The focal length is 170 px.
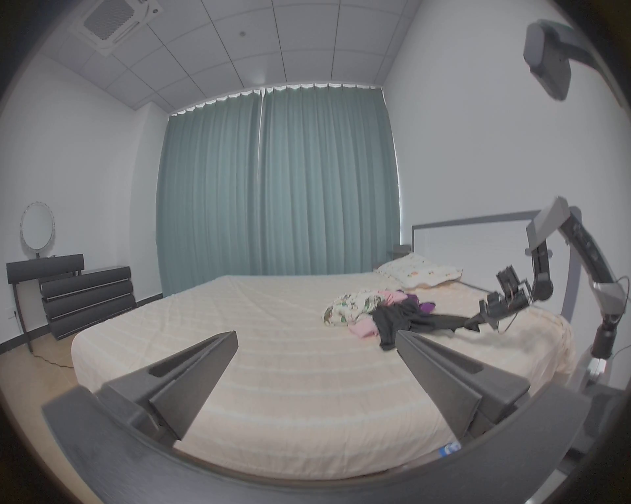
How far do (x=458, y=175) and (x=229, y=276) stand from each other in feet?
7.125

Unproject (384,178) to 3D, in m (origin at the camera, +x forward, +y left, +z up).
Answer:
(1.896, -0.846, 0.895)

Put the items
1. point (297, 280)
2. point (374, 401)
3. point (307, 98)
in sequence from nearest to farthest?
point (374, 401)
point (297, 280)
point (307, 98)

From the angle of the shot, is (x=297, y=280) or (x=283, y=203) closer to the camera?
(x=297, y=280)

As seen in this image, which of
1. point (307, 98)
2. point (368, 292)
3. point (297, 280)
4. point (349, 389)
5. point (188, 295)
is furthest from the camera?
point (307, 98)

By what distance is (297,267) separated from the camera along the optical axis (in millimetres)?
1975

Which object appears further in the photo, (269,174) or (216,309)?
(269,174)

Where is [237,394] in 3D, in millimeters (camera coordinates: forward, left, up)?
(298, 177, -328)

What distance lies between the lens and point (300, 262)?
1970 millimetres

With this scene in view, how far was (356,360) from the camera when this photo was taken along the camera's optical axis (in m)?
0.431

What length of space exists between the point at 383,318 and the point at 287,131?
2.222 metres

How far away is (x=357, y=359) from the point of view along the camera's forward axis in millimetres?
434

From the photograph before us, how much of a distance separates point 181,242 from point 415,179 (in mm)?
2942

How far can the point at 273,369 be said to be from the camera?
40.1 centimetres

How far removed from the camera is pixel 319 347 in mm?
504

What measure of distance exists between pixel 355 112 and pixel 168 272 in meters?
3.417

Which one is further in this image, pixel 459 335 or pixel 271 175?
pixel 271 175

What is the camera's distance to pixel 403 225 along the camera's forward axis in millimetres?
1861

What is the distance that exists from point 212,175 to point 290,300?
195.1 cm

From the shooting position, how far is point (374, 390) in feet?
1.016

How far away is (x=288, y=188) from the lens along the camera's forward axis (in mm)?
1897

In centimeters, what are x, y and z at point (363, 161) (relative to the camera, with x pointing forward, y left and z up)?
(187.6, -58.8, 108.6)

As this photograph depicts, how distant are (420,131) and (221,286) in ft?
7.363
